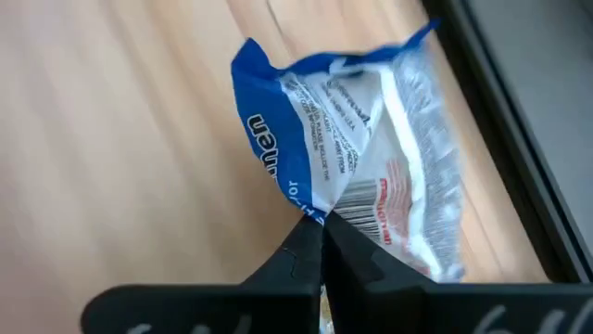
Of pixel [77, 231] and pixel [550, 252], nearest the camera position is pixel [77, 231].
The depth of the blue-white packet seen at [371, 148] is 0.11 metres.
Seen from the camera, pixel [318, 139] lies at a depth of 0.10 metres.
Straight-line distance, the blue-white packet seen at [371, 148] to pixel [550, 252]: 0.19 metres.
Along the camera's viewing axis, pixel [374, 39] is 0.19 metres out.
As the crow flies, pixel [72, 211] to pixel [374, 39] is 0.19 metres.
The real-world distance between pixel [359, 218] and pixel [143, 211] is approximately 0.09 metres.
